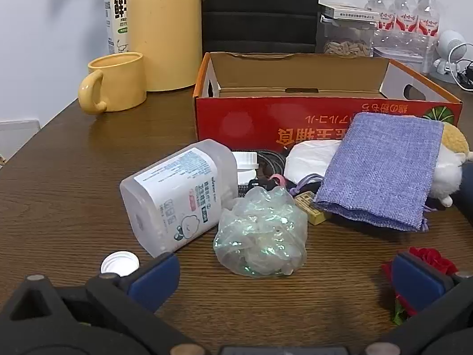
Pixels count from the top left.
> If the picture were flipped upside down, would the lilac cloth pouch be below the yellow thermos?
No.
> If things can only be pushed rightward in the camera's view, which of the yellow thermos or the iridescent bath pouf should be pushed to widen the gap between them?
The iridescent bath pouf.
> When passing the yellow thermos over to the iridescent bath pouf, does the object travel rightward in the photo?
Yes.
> Filling the blank in 'the plush toy is to the ___ of the lilac cloth pouch', which word makes it true, right or left?
Right.
> If you guide a person facing the camera toward the lilac cloth pouch by clock directions, with 12 straight ahead, is it closer to 9 o'clock or 3 o'clock?
9 o'clock.
> Would the white cap at [119, 262] have a smaller row number than the lilac cloth pouch in an image array where row 0 is the top?
No.
